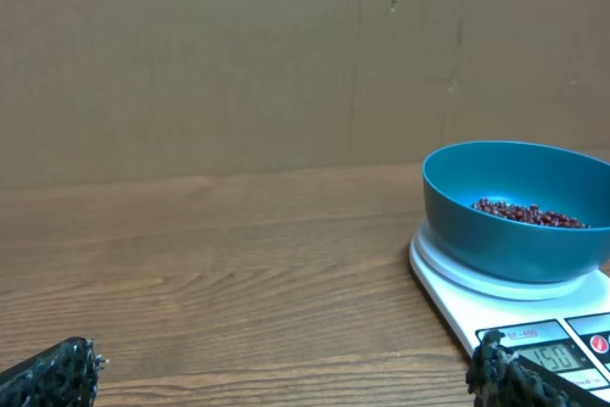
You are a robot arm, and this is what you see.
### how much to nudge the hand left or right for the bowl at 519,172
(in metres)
right by 0.236 metres

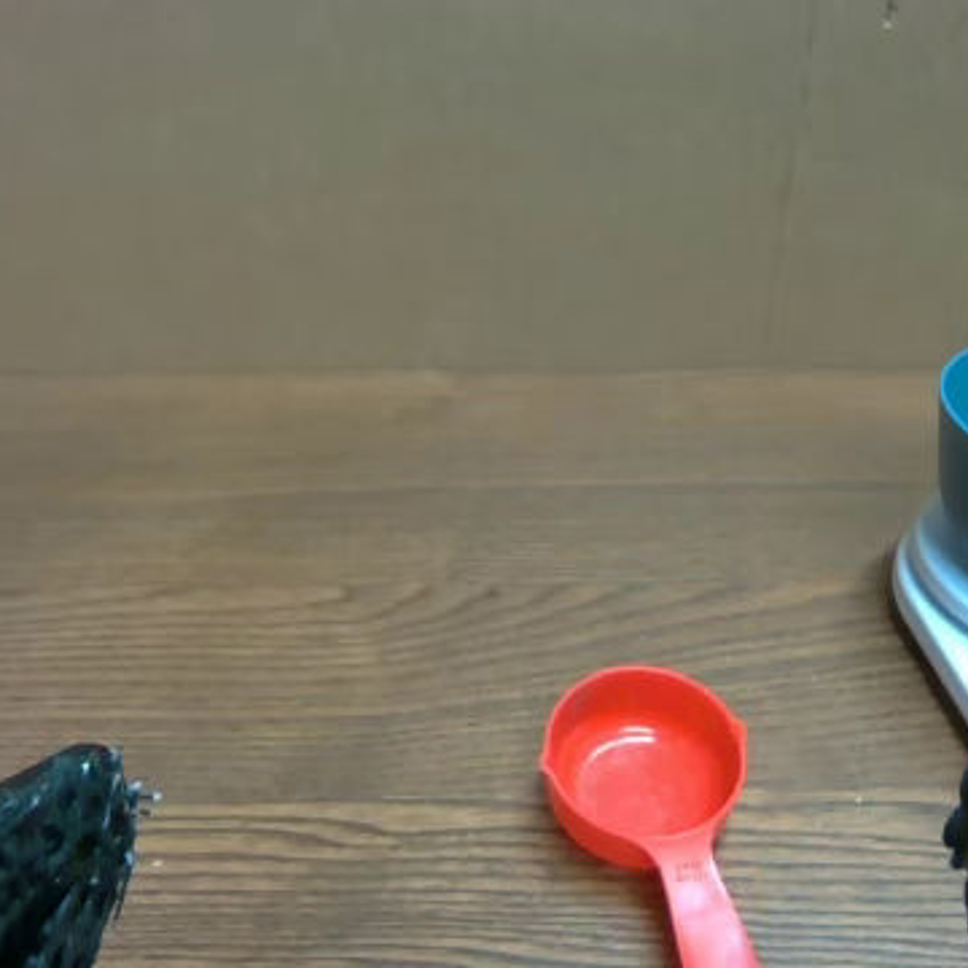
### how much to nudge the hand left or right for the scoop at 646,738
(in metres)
right by 0.032 metres

